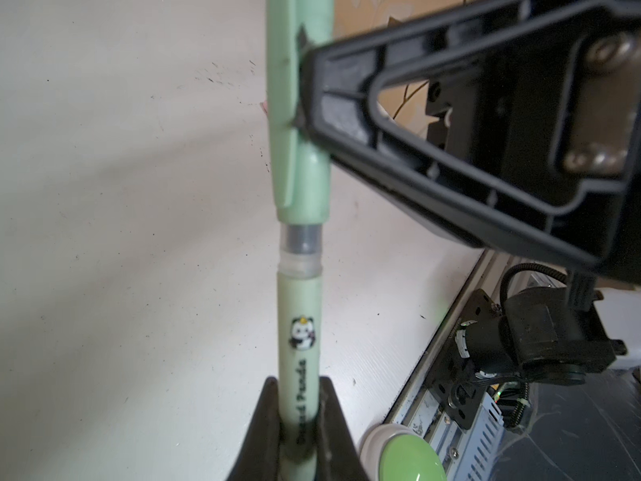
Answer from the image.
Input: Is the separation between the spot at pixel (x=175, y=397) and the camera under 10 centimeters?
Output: No.
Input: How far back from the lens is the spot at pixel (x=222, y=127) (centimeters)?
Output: 37.6 centimeters.
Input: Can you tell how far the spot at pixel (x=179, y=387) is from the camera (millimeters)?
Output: 233 millimeters.
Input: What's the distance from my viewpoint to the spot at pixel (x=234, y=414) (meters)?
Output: 0.244 meters.
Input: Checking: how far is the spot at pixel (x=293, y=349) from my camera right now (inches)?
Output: 2.6 inches.
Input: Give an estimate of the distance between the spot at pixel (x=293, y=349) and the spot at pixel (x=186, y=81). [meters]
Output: 0.446 meters.
